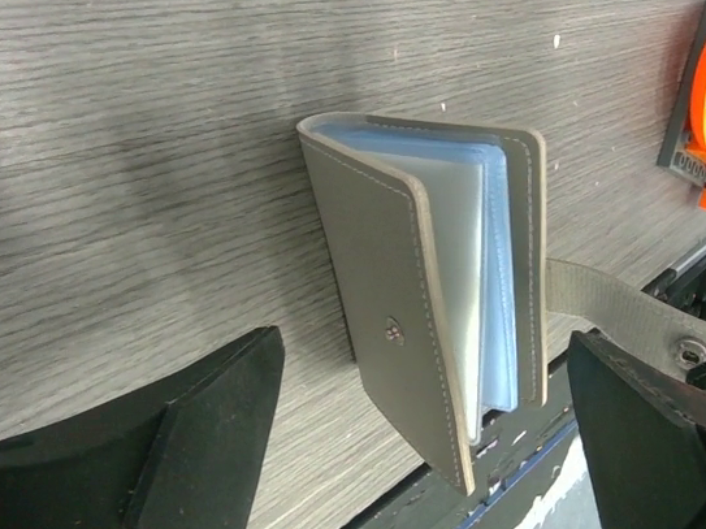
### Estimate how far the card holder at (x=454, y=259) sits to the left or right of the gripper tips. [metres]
Just about 0.009 m right.

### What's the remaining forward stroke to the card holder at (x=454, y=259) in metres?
0.020 m more.

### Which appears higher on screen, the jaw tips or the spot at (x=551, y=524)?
The jaw tips are higher in the camera image.

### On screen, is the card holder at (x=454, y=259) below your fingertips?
No.

